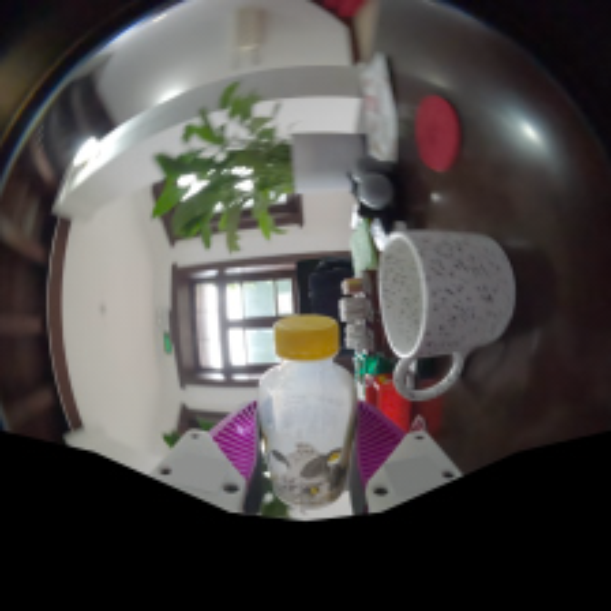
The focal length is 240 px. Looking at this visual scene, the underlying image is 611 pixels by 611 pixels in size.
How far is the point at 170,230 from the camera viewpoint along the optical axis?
3.145 m

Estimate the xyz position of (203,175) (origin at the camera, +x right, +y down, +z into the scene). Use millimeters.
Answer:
(-256, -319, 489)

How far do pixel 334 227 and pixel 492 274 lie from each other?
134.42 inches

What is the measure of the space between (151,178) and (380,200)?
5.426 ft

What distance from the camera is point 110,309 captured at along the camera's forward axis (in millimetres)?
2179

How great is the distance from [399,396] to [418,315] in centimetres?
17.5

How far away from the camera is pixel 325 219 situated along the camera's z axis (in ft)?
10.969

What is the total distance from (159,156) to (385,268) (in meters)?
0.553

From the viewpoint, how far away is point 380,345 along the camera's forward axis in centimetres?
38.8

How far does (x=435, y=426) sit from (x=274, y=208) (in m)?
3.534

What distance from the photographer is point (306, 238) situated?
3.340 metres

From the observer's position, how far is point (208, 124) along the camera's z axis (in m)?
0.464

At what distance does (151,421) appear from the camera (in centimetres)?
261.3

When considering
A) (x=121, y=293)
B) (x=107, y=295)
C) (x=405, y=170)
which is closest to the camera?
(x=405, y=170)

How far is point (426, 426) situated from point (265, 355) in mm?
3559

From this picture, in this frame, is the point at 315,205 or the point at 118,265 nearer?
the point at 118,265

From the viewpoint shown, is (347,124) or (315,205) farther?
(315,205)

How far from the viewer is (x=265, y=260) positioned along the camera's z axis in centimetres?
332.2

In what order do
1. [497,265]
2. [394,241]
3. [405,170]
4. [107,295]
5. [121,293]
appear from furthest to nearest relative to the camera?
[121,293]
[107,295]
[405,170]
[394,241]
[497,265]

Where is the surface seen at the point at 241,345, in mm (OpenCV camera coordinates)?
(-1032, 642, 3669)

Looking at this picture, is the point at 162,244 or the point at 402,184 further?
the point at 162,244

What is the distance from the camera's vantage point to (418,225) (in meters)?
0.271

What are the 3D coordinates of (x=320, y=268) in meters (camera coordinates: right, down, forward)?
(0.055, -0.140, 0.920)
